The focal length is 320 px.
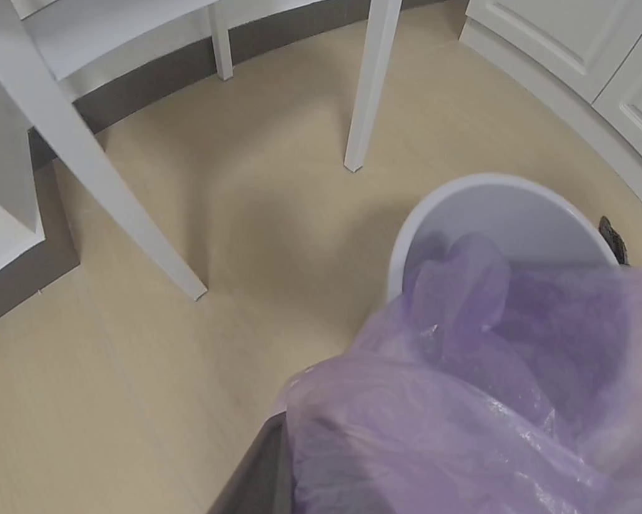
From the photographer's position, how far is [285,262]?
0.471 metres

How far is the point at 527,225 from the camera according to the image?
28.3cm

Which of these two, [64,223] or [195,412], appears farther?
[64,223]

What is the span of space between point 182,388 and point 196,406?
0.032m

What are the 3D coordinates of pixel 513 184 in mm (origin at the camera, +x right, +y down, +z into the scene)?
(167, -61, 254)

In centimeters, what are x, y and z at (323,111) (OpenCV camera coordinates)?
(0.9, -28.9, 60.9)

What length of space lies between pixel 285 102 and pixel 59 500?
787 millimetres

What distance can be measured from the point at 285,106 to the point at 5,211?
518mm

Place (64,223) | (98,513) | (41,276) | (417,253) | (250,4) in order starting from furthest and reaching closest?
1. (250,4)
2. (64,223)
3. (41,276)
4. (98,513)
5. (417,253)

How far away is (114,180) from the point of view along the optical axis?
7.92 inches

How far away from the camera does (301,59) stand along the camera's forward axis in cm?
68.2

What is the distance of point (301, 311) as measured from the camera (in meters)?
0.443

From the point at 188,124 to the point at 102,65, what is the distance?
20.7cm

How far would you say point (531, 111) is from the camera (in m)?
0.677

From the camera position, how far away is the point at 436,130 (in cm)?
61.0

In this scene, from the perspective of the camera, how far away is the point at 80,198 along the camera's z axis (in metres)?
0.492

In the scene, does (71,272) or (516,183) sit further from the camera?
(71,272)

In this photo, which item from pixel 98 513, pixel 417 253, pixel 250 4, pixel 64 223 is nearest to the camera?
pixel 417 253

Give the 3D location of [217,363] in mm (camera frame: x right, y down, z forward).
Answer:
(-135, 142, 403)

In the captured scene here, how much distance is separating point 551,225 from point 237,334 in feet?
1.268

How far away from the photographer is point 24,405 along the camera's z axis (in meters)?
0.341

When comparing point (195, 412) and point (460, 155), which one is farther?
point (460, 155)

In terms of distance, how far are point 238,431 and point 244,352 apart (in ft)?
0.336
